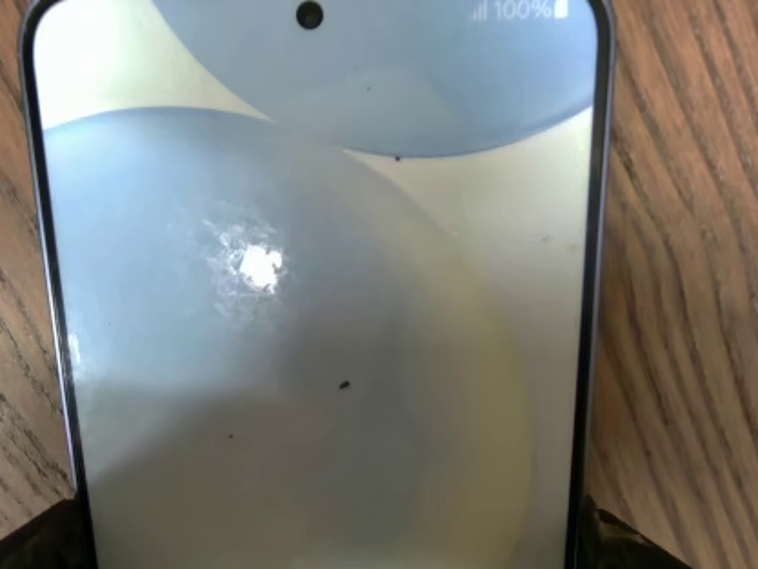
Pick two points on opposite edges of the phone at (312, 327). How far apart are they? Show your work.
Actual span ≈ 7.3 cm
Opposite edges: (55, 327), (593, 327)
Span in pixels = 593 - 55 = 538 px
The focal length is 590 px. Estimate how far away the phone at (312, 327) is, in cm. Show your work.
Distance from the camera = focal length · actual span / span in pixels = 590 · 7.3 / 538 = 8.0 cm
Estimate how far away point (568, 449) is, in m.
0.08
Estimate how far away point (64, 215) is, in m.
0.08
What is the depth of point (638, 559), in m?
0.07
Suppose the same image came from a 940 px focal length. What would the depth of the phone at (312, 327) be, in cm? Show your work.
Distance from the camera = focal length · actual span / span in pixels = 940 · 7.3 / 538 = 12.8 cm
